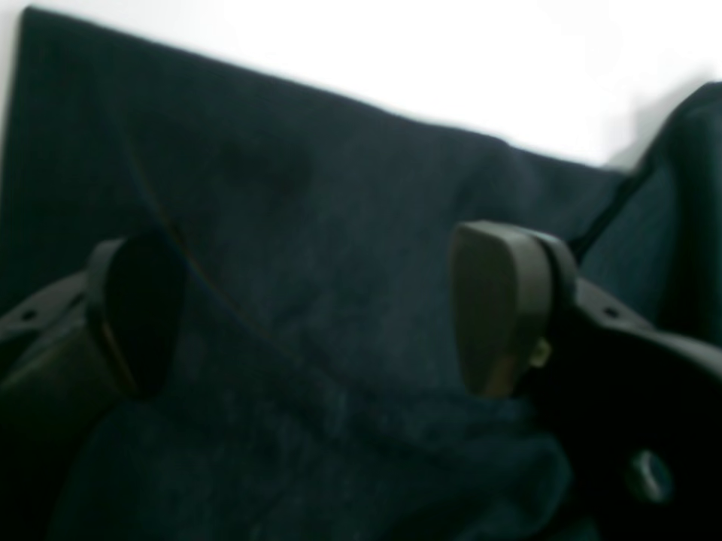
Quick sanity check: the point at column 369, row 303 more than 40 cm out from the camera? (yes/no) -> no
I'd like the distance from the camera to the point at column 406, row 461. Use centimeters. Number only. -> 17.8
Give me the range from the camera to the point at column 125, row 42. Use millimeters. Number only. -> 139
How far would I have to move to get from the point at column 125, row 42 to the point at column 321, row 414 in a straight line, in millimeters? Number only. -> 158
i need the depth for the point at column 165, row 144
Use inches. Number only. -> 5.7
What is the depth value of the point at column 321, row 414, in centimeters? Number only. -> 16.7
